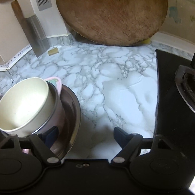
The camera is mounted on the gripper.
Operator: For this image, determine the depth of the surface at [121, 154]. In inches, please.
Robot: Somewhere near 2.5 inches.
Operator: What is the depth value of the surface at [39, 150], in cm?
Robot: About 6.0 centimeters.
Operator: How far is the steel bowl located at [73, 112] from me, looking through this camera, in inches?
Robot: Close to 6.9 inches.
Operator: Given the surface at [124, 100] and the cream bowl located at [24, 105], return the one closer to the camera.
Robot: That's the cream bowl located at [24, 105].
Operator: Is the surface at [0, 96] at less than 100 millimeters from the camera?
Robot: no
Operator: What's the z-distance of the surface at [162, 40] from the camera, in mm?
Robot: Roughly 407 millimeters from the viewpoint.
